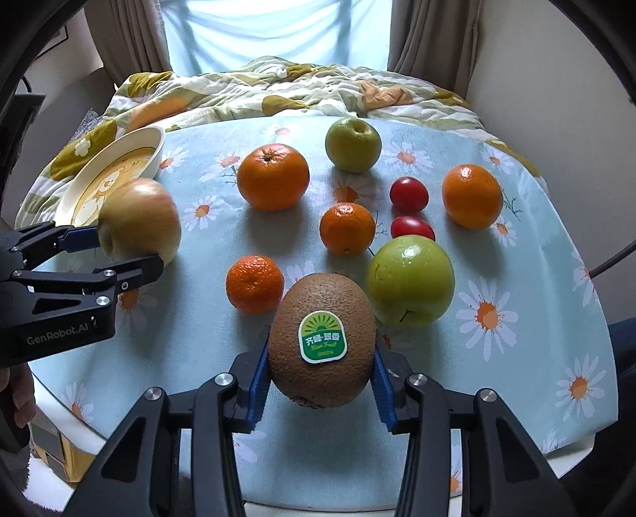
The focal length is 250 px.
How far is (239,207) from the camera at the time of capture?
20.0 cm

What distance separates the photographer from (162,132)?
22.2 centimetres

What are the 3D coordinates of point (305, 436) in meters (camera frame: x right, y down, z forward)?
(-0.008, 0.095, 0.119)

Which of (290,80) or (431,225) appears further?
(290,80)

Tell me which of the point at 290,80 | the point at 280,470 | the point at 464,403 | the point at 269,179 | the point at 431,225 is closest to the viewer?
the point at 464,403

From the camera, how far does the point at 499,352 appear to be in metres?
0.138

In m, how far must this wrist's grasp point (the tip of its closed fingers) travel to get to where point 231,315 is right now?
0.066

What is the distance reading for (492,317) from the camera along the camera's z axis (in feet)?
0.496

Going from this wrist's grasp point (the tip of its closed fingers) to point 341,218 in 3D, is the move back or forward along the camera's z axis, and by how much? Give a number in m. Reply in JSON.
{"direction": "forward", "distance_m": 0.024}

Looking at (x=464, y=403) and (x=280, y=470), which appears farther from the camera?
(x=280, y=470)

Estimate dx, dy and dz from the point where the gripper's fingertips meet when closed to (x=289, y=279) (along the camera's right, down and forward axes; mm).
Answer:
(-21, -32, 39)

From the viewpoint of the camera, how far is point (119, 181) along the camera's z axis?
0.739 ft

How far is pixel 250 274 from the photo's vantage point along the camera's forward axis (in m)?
0.136

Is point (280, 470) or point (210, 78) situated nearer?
point (280, 470)

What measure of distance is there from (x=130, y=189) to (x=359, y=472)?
22.9 cm

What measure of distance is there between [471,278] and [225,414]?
7.37 inches

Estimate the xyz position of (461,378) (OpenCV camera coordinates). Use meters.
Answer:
(0.096, 0.071, 0.133)

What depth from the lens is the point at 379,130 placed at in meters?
0.262

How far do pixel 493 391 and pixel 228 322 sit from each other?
5.98 inches

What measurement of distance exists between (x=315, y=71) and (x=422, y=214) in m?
1.012

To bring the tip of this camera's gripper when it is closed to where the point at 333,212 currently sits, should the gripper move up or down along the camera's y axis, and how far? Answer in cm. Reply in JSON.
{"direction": "up", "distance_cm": 7.6}

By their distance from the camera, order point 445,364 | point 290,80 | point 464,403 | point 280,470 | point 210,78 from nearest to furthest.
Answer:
point 464,403, point 280,470, point 445,364, point 210,78, point 290,80

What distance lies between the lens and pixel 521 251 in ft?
0.588

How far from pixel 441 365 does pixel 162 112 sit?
1014 millimetres

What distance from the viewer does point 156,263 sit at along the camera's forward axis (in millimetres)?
137

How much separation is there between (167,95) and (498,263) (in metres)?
1.019

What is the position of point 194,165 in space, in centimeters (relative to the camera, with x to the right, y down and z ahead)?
(-14.2, -12.3, 23.5)
